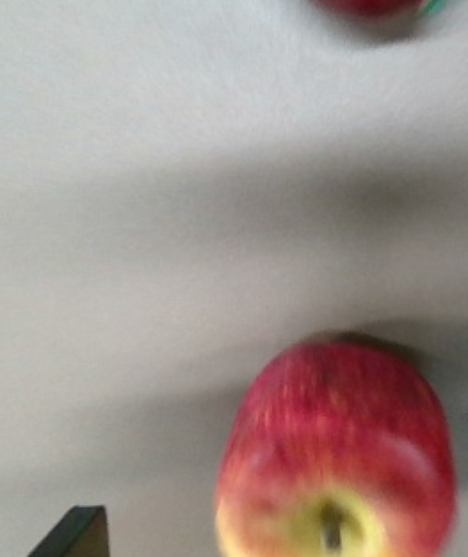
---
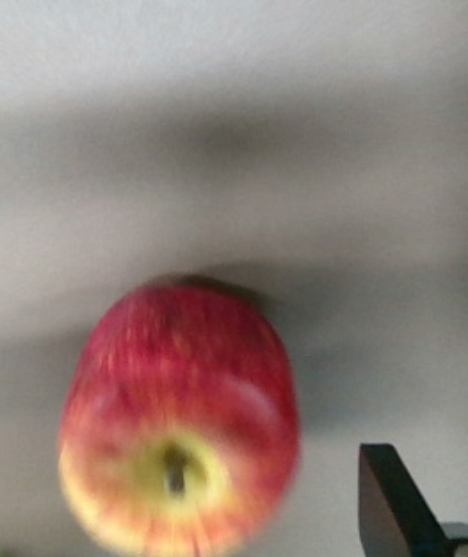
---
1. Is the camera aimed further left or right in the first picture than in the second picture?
left
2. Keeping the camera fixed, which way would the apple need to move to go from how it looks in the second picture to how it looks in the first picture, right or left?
right
